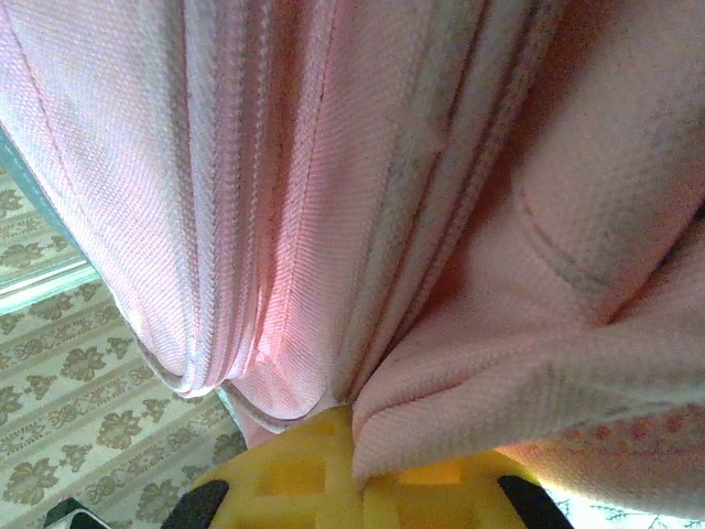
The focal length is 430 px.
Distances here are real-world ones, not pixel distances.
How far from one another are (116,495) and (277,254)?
81.6 centimetres

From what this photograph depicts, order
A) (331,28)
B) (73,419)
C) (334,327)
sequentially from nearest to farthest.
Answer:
(331,28) < (334,327) < (73,419)

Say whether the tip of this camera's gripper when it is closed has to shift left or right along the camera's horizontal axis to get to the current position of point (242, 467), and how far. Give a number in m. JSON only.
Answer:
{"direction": "left", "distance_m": 0.019}

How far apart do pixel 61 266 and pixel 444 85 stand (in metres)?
0.978

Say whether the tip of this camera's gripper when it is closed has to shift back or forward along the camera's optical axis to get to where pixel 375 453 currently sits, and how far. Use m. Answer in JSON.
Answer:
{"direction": "back", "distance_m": 0.035}

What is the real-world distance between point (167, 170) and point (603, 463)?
0.078m

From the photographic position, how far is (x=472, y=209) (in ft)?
0.206

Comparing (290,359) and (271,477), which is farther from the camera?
(290,359)

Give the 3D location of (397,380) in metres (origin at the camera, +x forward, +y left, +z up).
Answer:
(0.065, -0.006, -0.018)

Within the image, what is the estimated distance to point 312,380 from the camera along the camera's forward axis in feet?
0.310

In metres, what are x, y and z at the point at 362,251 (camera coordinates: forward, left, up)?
(0.068, -0.001, 0.002)

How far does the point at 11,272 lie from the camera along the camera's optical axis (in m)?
0.772

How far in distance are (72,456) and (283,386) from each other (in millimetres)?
805

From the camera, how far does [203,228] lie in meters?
0.073

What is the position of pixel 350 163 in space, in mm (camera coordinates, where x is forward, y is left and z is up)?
(64, 1, 15)

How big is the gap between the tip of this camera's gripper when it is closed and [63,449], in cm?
82.9

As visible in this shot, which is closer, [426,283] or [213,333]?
[426,283]

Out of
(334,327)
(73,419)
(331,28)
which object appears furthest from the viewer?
(73,419)

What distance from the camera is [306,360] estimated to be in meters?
0.094

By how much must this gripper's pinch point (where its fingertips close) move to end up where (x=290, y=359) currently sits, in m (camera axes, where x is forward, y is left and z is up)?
(0.005, 0.016, 0.014)

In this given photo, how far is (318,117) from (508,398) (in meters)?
0.046

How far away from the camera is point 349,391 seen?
84mm

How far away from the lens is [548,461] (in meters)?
0.066

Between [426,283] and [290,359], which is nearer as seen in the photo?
[426,283]

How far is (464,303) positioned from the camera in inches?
2.68

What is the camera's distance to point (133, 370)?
805 millimetres

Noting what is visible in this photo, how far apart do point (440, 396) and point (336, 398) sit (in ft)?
0.110
